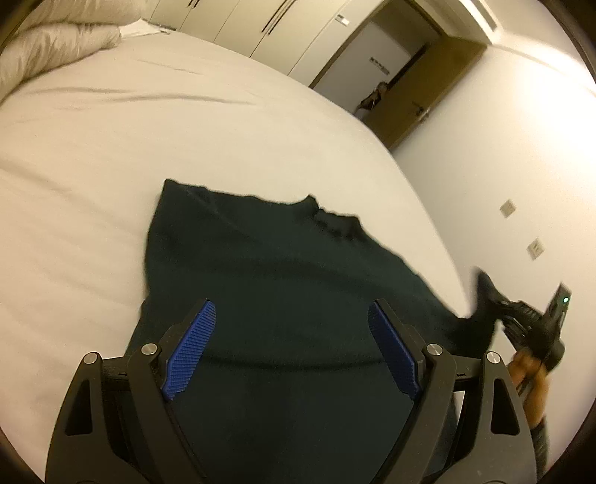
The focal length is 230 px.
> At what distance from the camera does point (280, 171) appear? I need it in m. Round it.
0.38 meters
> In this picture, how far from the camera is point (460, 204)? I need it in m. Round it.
1.32 meters
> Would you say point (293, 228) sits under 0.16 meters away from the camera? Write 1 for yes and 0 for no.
0
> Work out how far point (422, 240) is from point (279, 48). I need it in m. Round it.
2.07 meters
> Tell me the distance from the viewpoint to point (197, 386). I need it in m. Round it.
0.13 meters
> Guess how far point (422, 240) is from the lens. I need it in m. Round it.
0.57 meters
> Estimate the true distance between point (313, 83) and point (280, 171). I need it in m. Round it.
2.60 meters
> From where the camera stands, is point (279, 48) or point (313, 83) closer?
Point (279, 48)
